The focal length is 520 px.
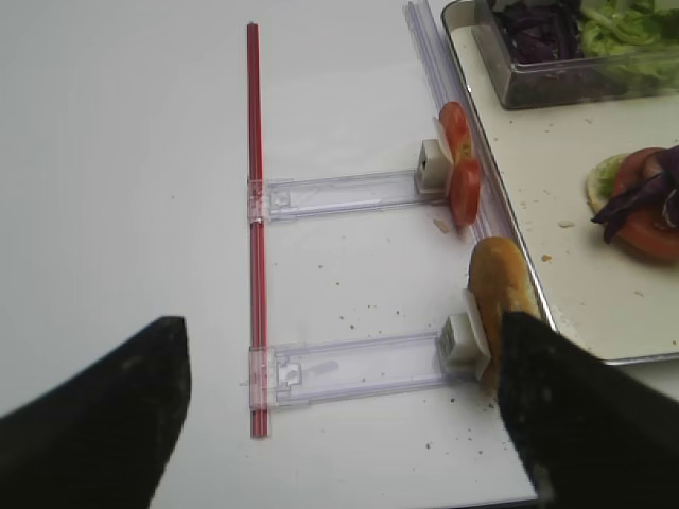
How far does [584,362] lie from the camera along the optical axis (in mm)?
92

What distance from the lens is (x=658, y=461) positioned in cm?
6.6

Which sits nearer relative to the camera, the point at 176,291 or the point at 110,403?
the point at 110,403

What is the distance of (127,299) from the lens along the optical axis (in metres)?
0.362

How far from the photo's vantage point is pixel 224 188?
1.358 ft

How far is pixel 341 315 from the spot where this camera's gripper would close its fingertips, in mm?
233

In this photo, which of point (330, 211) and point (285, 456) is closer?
point (285, 456)

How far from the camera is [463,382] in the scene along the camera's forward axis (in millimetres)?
326

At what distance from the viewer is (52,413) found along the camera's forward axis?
77 millimetres

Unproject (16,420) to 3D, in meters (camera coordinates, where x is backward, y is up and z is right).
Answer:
(-0.075, -0.027, -0.047)

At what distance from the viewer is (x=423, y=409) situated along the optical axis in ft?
1.039

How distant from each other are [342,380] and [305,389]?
0.078ft

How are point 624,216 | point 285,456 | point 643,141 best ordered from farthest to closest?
point 643,141, point 624,216, point 285,456

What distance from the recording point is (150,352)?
10.2 cm

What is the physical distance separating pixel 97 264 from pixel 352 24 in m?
0.333

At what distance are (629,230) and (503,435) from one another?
0.164 metres

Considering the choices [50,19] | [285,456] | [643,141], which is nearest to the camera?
[285,456]

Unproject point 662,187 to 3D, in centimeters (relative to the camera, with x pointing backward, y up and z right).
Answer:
(-34.7, 2.8, 21.3)

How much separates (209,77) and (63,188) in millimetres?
162

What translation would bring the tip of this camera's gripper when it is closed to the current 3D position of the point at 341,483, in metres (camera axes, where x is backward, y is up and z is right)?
(-0.175, -0.115, -0.001)

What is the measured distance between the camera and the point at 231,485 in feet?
0.972

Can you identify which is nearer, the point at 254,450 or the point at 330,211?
the point at 254,450

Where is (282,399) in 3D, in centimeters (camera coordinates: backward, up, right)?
(-32.2, -10.4, -3.6)

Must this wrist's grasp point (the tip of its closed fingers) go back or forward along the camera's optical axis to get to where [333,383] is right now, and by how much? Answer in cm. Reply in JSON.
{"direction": "forward", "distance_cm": 20.5}

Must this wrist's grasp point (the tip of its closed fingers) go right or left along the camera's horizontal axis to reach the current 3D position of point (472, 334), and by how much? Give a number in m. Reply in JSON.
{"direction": "right", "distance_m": 0.073}

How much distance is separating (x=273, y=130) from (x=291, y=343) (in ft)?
0.635

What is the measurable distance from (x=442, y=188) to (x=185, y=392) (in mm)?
301
